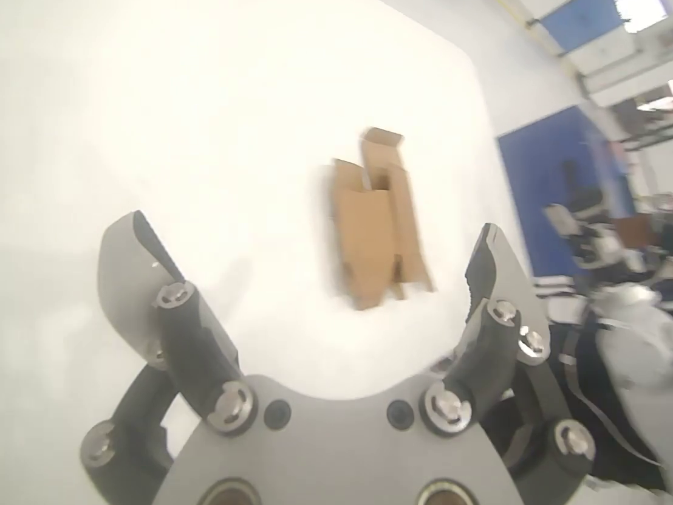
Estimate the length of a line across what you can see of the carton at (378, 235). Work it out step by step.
Actual size: about 19.3 cm
Endpoints: (360, 148), (390, 294)
Size in the image = sqrt((390 - 360)^2 + (294 - 148)^2) = 149 px
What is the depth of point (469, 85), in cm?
66.6
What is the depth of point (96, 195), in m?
0.207
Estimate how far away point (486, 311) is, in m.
0.084
